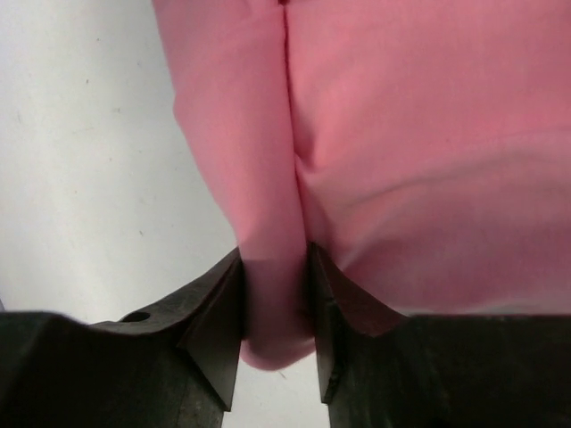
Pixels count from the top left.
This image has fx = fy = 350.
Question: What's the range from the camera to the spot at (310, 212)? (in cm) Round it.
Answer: 13

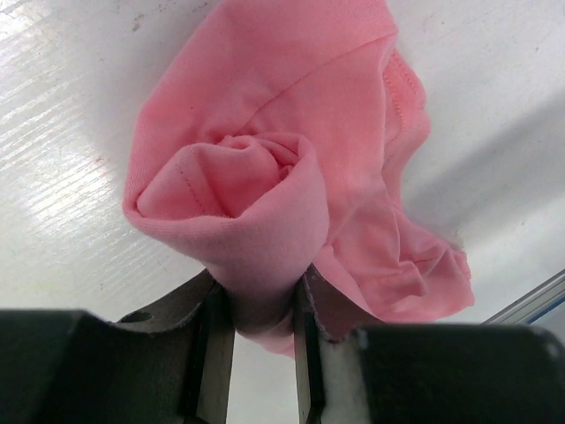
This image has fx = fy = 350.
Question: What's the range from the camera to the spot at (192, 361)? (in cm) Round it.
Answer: 7

